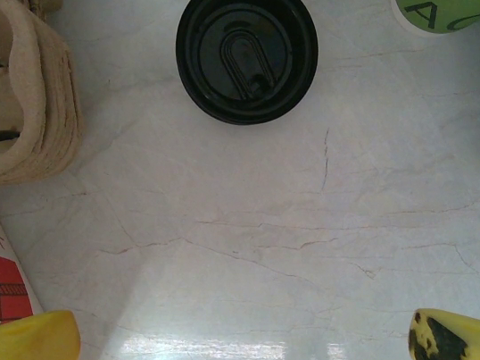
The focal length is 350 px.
Moving sideways at a steady speed, the green cup would exit the picture quickest by heading which way, right or left?
right
If I put my fingers on the right side of the takeout coffee, from the camera's view, are they between the takeout coffee and the green cup?
yes
